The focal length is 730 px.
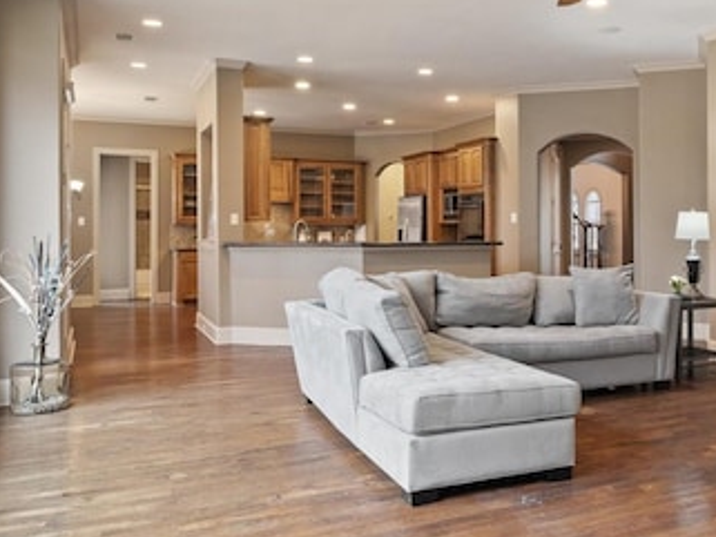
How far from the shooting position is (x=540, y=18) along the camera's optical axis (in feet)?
19.1

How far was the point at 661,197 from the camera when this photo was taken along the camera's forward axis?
24.4 feet

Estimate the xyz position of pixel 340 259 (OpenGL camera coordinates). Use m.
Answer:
(-0.15, 0.10, -7.78)

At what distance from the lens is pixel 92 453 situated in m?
4.12

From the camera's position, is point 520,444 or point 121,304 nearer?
point 520,444

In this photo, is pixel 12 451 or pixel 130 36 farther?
pixel 130 36

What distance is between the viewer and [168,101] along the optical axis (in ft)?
33.7

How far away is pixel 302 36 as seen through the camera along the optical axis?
6644 millimetres

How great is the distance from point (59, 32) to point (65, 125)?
118 cm

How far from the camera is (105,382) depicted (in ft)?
19.7

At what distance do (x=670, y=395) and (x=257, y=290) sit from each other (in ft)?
14.2

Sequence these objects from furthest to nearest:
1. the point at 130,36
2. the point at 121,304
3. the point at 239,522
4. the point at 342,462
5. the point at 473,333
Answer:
the point at 121,304 → the point at 130,36 → the point at 473,333 → the point at 342,462 → the point at 239,522

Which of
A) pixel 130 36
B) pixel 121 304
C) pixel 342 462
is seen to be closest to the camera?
pixel 342 462

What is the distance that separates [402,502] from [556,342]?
2066 millimetres

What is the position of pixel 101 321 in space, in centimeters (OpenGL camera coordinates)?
(-316, -65, -992)

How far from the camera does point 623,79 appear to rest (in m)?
8.01

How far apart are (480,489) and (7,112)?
13.1 feet

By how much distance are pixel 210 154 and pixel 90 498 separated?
522cm

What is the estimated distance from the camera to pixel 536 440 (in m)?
3.28

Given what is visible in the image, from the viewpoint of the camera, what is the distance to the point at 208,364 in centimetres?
663

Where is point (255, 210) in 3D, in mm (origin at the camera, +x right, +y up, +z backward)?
(-1236, 748, -9508)

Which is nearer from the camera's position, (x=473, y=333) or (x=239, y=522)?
(x=239, y=522)

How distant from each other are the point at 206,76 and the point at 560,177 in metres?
4.78
